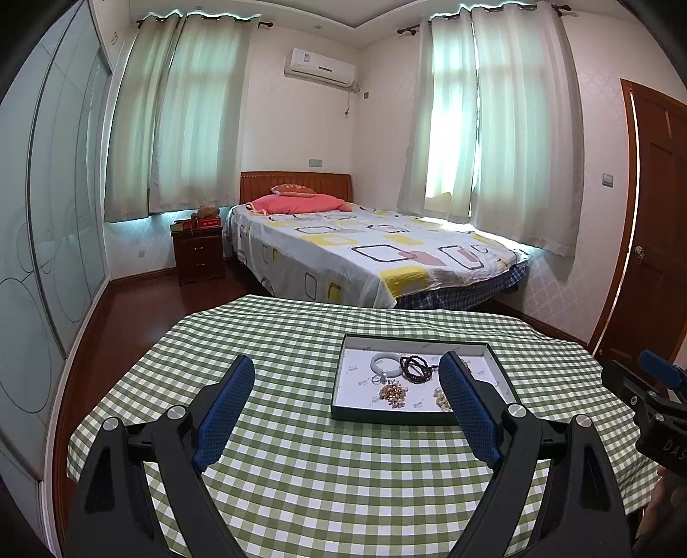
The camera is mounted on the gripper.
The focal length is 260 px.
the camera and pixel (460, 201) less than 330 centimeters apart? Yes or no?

yes

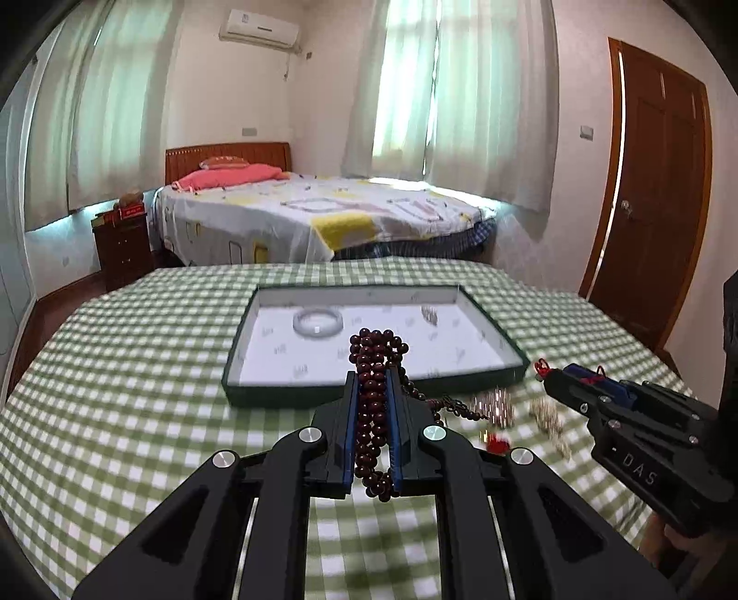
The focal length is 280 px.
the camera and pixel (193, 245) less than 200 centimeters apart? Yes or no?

yes

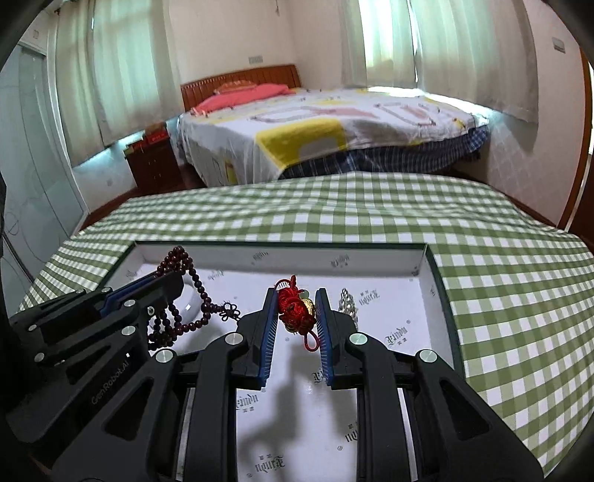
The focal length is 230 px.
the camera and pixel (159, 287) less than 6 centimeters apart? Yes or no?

no

